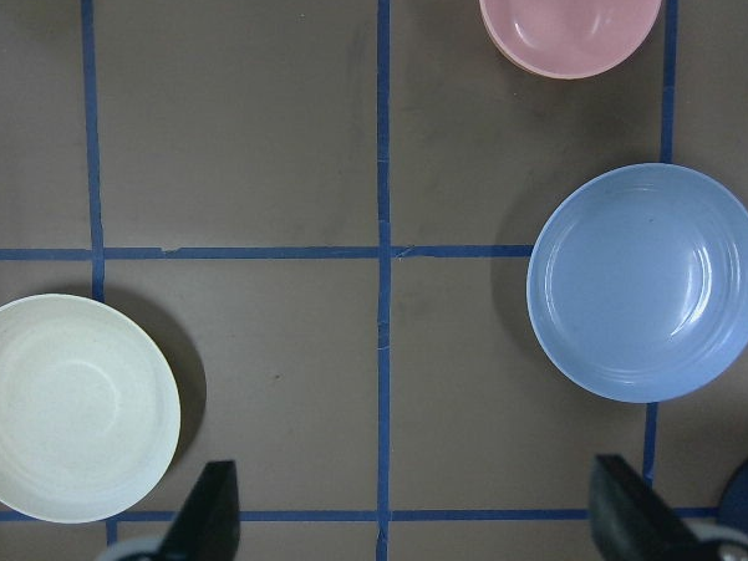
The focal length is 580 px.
Fingertips to the blue plate at column 645, row 282, what's the distance (millimeters)?
409 millimeters
